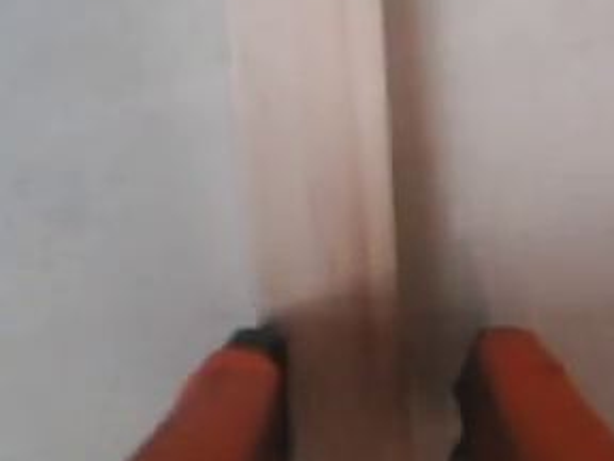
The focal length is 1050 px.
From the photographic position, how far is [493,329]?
0.118 metres

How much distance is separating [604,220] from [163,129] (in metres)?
0.056

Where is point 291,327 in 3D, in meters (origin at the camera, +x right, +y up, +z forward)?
(-0.002, -0.011, 0.119)

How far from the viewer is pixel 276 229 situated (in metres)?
0.117

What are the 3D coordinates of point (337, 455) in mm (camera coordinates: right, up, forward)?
(4, -25, 122)

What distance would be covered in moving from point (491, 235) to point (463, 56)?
2.3cm

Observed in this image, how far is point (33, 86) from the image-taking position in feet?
0.418

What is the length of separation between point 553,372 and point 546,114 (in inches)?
1.40

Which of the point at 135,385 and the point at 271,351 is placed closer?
the point at 271,351

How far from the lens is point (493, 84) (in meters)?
0.125

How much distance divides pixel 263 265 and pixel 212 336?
0.067 ft

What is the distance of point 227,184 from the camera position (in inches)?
5.11

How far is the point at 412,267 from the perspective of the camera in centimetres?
13.2

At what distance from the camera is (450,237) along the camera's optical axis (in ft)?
0.428

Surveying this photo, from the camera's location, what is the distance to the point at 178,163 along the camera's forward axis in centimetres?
12.9

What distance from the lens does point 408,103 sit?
0.126m

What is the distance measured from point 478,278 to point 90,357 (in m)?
0.049

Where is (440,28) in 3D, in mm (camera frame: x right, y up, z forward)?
(16, 24, 124)

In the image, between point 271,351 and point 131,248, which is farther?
point 131,248

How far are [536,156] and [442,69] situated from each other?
0.053 ft
